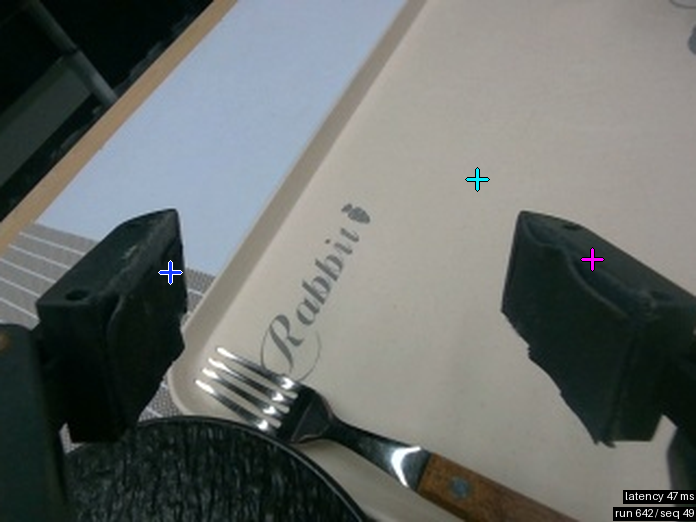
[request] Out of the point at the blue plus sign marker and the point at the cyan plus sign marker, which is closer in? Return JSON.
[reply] {"result": "point at the blue plus sign marker"}
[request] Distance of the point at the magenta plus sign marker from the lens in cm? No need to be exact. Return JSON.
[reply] {"result_cm": 9}
